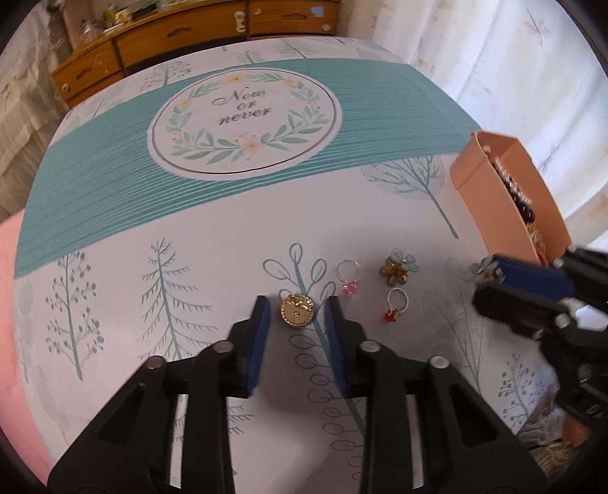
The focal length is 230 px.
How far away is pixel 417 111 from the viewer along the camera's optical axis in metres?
0.233

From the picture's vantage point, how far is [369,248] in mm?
148

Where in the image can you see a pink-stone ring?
(349,276)

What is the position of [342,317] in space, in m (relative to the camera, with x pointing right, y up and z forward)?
(0.020, -0.035, 0.098)

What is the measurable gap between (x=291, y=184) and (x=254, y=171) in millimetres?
31

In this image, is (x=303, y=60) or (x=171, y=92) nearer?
(x=171, y=92)

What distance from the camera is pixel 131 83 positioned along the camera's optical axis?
0.246m

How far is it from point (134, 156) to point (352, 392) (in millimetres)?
244

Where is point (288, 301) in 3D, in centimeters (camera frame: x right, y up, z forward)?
(-0.5, -3.5, 12.8)

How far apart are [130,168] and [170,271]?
0.383ft

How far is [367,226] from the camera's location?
155 mm

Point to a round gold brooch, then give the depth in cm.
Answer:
(296, 311), 12.5 cm

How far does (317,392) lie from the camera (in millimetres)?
109

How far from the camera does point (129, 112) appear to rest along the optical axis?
20.7 cm

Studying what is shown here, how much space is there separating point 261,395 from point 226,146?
7.26 inches

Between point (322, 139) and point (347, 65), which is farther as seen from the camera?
point (347, 65)

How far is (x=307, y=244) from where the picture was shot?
0.481ft

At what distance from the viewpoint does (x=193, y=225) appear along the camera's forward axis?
14.7cm

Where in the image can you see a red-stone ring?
(395,306)

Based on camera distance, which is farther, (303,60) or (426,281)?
(303,60)

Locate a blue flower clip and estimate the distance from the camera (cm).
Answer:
(399, 267), 14.0 cm
